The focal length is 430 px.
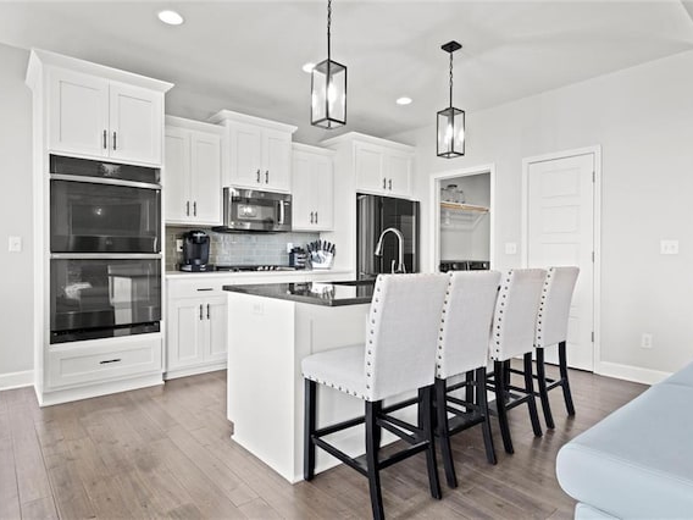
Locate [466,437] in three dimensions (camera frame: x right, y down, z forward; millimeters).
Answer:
(726, 1076, 2650)

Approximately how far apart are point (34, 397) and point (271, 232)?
8.78 ft

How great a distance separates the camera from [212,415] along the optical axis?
9.55 ft

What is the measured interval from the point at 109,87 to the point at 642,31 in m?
4.07

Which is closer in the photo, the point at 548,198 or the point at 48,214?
the point at 48,214

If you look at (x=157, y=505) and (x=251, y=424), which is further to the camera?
(x=251, y=424)

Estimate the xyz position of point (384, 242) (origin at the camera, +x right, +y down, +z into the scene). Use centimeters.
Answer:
(46, -22, 531)

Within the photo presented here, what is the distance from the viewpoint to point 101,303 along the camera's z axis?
11.0 feet

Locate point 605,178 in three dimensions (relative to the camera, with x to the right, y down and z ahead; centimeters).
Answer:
(239, -75, 406)

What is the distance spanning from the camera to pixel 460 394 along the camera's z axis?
2960 millimetres

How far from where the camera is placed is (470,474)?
2.19m

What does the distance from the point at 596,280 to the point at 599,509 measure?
355cm

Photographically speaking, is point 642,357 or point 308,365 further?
point 642,357

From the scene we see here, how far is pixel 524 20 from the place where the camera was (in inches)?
121

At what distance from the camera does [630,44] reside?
11.4ft

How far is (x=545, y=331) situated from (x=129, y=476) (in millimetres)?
2538

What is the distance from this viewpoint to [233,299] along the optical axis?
2.55 metres

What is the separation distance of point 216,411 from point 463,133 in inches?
107

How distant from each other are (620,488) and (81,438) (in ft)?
8.94

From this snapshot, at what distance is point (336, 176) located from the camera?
538 cm

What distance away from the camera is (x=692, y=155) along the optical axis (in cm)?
357

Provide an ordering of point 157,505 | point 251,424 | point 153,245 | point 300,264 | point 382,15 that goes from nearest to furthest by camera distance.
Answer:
point 157,505 < point 251,424 < point 382,15 < point 153,245 < point 300,264

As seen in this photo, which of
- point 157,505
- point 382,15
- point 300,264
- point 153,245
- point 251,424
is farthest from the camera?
point 300,264
